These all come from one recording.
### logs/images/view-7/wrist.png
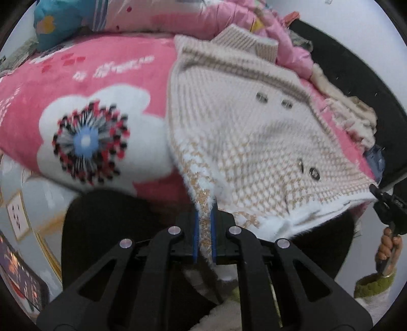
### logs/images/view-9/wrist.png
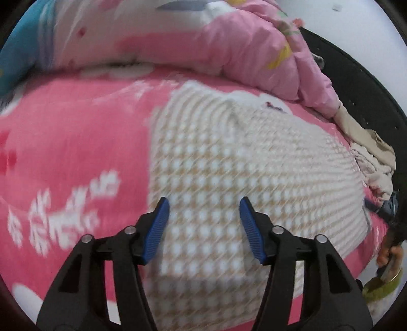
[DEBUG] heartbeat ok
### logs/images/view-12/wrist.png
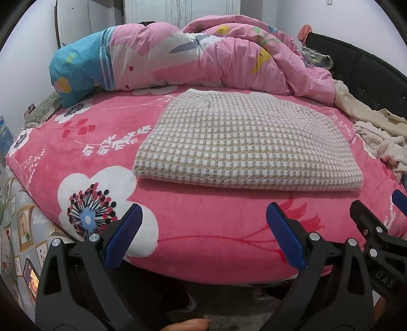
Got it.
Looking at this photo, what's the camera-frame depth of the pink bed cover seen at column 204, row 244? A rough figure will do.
From where the picture was taken, the pink bed cover seen at column 204, row 244 is about 19 centimeters away.
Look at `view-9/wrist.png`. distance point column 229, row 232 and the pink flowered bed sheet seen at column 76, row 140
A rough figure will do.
From point column 229, row 232 to the pink flowered bed sheet seen at column 76, row 140 it is 20 centimeters.
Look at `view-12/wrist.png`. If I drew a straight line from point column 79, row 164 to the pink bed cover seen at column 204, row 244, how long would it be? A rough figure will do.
The distance of point column 79, row 164 from the pink bed cover seen at column 204, row 244 is about 31 centimeters.
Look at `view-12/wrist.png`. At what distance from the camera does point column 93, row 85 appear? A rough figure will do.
Seen from the camera, point column 93, row 85 lies at a depth of 51 centimeters.
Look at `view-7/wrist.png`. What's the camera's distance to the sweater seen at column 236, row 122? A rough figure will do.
The distance between the camera and the sweater seen at column 236, row 122 comes out to 22 centimeters.
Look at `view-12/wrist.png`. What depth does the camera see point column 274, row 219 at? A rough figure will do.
The range from the camera to point column 274, row 219 is 10 centimeters.
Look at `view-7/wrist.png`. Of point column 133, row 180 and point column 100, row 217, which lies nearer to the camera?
Of point column 133, row 180 and point column 100, row 217, the lower depth value goes to point column 100, row 217.
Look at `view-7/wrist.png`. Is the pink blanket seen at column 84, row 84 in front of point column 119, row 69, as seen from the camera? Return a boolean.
True
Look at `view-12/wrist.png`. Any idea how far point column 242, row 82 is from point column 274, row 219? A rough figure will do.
The estimated distance from point column 274, row 219 to point column 242, row 82 is 53 centimeters.
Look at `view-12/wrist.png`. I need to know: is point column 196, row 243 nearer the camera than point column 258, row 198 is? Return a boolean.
True
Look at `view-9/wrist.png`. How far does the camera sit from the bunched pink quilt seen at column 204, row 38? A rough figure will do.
Along the camera's viewing axis, the bunched pink quilt seen at column 204, row 38 is 23 centimeters out.
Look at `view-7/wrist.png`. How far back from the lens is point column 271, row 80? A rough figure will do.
Looking through the camera, point column 271, row 80 is about 33 centimeters away.
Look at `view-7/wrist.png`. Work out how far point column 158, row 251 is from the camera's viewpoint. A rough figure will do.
Point column 158, row 251 is at a depth of 6 centimeters.
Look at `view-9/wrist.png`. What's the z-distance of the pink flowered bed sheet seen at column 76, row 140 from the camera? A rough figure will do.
Along the camera's viewing axis, the pink flowered bed sheet seen at column 76, row 140 is 15 centimeters out.
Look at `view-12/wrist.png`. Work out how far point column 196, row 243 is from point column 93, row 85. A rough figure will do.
The Euclidean distance from point column 196, row 243 to point column 93, row 85 measures 74 centimeters.
